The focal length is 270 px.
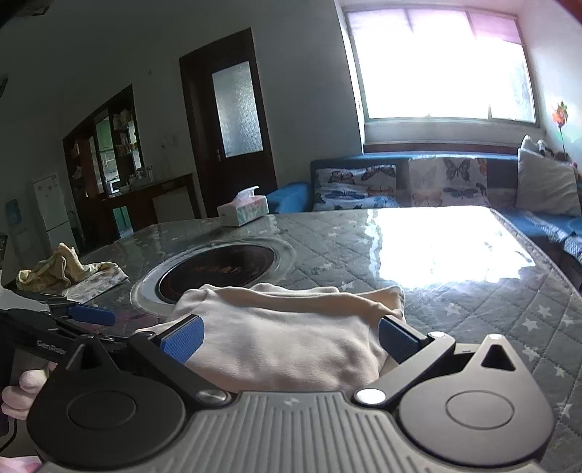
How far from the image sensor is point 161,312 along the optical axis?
1.213ft

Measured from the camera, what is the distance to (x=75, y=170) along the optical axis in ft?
11.08

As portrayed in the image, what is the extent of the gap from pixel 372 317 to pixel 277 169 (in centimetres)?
220.7

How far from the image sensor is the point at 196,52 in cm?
208.1

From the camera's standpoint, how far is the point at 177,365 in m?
0.07

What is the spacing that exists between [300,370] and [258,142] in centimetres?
266.2

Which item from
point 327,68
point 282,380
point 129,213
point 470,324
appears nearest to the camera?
point 282,380

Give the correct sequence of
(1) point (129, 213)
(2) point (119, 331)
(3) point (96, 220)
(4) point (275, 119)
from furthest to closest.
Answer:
(3) point (96, 220), (1) point (129, 213), (4) point (275, 119), (2) point (119, 331)

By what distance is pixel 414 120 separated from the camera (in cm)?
225.2

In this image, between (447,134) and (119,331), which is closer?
(119,331)

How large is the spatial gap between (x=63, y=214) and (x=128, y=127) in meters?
1.83

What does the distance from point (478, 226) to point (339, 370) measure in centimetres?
47.7

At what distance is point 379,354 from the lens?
20.9cm

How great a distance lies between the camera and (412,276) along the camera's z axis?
1.159 ft

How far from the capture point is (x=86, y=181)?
3386mm

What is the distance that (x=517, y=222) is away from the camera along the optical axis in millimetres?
1241

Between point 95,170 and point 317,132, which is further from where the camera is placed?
point 95,170

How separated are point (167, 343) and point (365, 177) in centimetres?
194.8

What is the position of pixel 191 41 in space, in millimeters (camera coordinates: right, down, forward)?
(-1024, -2186, 2022)

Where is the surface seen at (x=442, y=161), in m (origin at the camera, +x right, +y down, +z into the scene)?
(1.069, -0.643, 1.623)

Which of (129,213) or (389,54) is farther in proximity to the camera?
(129,213)

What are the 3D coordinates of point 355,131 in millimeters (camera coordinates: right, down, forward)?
(514, -964, 1972)

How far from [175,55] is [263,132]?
1.46 m
